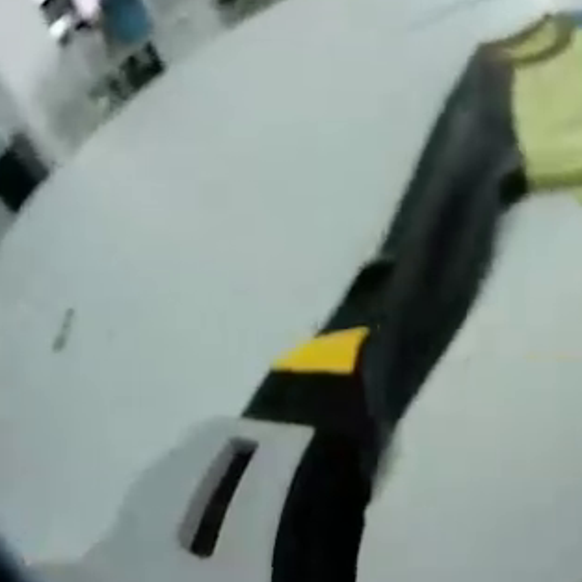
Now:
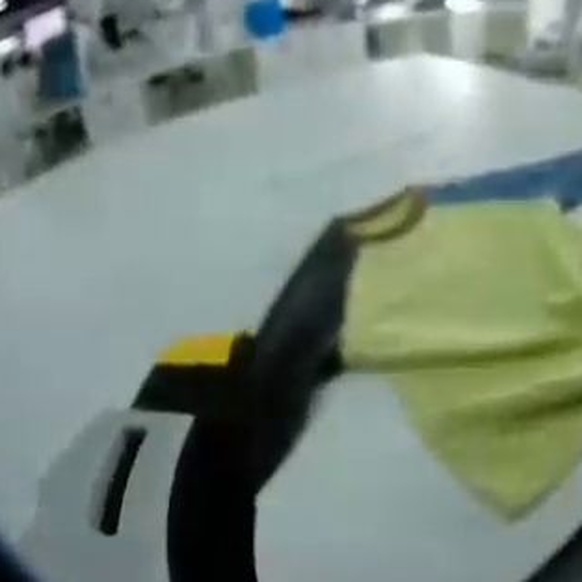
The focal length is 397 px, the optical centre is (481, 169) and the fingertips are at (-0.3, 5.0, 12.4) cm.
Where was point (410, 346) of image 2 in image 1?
out of view
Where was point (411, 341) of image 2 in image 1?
out of view
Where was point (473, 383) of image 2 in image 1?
out of view
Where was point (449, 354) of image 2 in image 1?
out of view
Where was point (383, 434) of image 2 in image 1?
out of view
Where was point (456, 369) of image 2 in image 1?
out of view
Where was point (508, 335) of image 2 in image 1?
out of view
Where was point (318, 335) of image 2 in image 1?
[494, 160]
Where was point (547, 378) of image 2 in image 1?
out of view
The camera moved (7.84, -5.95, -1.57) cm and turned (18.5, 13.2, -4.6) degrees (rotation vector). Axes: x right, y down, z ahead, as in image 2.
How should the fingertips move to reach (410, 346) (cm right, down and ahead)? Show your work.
Match in image 1: out of view, so can't triangulate
Depth ≈ 30.7 cm
Right of the camera ≈ -6.0 cm
Down from the camera ≈ 15.0 cm
From the fingertips = (right, down, depth) − fingertips = (-6.0, 15.0, 30.7) − (-0.3, 5.0, 12.4) = (-5.7, 10.0, 18.3) cm
Is that point where the fingertips would close? no
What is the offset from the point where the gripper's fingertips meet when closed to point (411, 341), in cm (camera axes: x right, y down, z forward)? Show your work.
Match in image 1: out of view, so can't triangulate
Depth ≈ 31.3 cm
Right of the camera ≈ -6.0 cm
Down from the camera ≈ 14.7 cm
From the fingertips = (right, down, depth) − fingertips = (-6.0, 14.7, 31.3) − (-0.3, 5.0, 12.4) = (-5.7, 9.7, 18.9) cm
Is that point where the fingertips would close? no
